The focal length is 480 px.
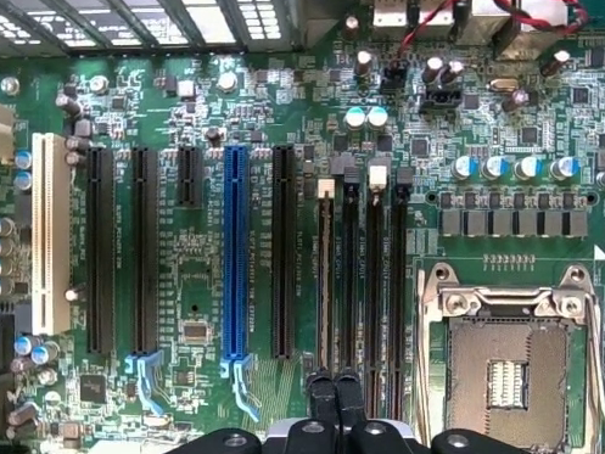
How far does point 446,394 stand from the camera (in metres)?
0.201

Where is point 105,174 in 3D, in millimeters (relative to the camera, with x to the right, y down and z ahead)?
(-85, -22, 206)

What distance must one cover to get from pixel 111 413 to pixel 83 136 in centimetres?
12.5

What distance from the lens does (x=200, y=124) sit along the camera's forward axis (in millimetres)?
213

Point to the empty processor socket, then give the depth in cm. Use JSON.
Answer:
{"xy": [503, 377], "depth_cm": 20.0}

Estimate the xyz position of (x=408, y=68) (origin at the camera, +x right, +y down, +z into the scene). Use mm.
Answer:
(41, -62, 192)

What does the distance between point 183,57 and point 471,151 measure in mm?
132

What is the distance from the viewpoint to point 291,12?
0.181 m

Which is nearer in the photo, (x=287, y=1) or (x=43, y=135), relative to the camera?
(x=287, y=1)

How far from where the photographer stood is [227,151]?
202 mm

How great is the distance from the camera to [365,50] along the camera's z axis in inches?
8.27

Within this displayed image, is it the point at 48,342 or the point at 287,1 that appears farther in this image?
the point at 48,342

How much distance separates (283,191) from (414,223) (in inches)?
2.27

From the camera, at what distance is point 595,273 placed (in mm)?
201

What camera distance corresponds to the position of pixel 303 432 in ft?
0.353

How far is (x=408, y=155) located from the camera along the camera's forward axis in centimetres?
20.8

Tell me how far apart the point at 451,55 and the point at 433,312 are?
109 millimetres
